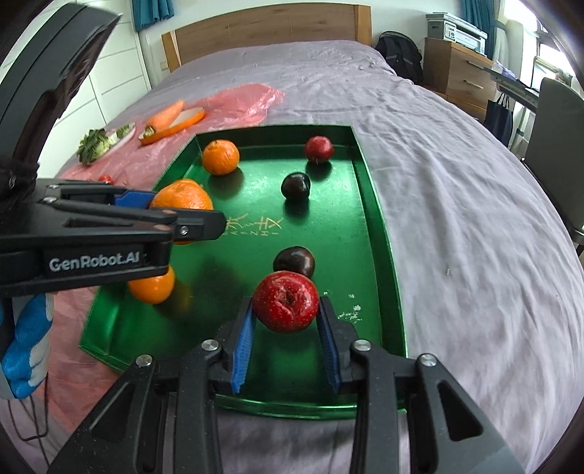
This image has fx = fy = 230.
How much distance separates the camera from the spot at (286,140)? Tell me briefly. The spot at (286,140) is at a depth of 27.9 cm.
How far from the camera would you say the spot at (139,332) is? Tell me briefly. The depth of the spot at (139,332) is 14.1 cm.
How far is the spot at (248,239) from me, looking through this camera? Tell me briefly. From where the picture was taken, the spot at (248,239) is about 18.9 cm away.
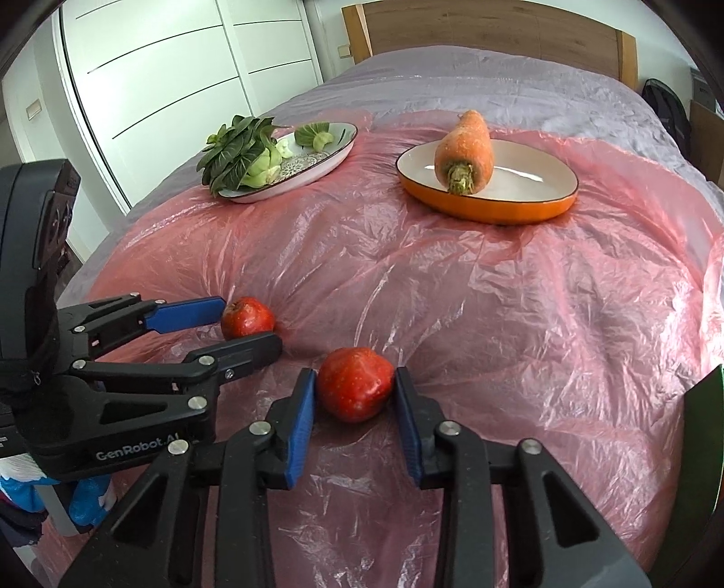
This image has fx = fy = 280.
How much distance separates the camera from the spot at (365,89)? Tell me briefly. The spot at (365,89) is at a depth of 60.9 cm.
How far from the camera would you say the spot at (408,168) is? Tell me briefly. The depth of the spot at (408,168) is 22.1 cm.
How far is the spot at (149,403) from me, looking through this camera? Tell me briefly. From where the picture was taken, the spot at (149,403) is about 7.2 cm away.
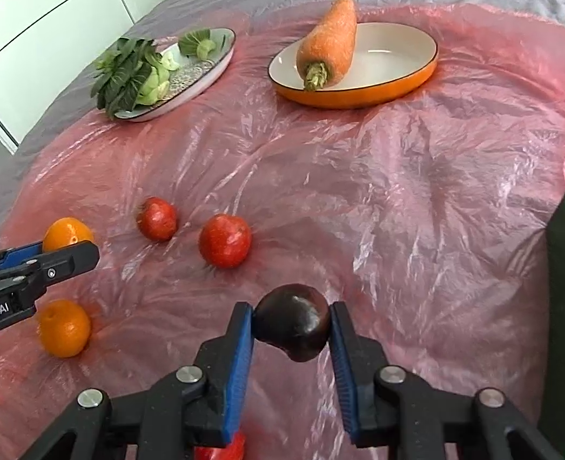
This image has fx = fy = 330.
How much distance separates the camera from the spot at (134,209)? Tell me briefly. The spot at (134,209) is at a depth of 25.7 cm.
How far from the camera would you say the spot at (440,208) is? Tell me briefly. The depth of the spot at (440,208) is 17.4 cm.
How far is the spot at (208,407) from me, looking through this camera? Tell me briefly. From where the picture was taken, the spot at (208,407) is about 7.2 cm away.
